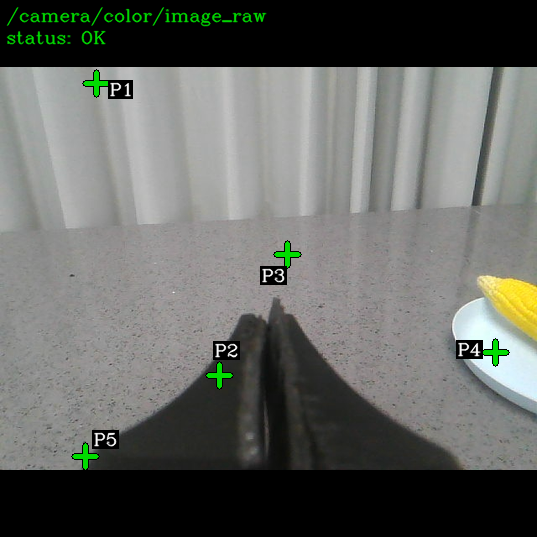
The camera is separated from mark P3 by 0.630 m.
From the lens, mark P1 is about 0.708 m away.
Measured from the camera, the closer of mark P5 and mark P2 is mark P2.
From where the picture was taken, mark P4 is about 0.389 m away.
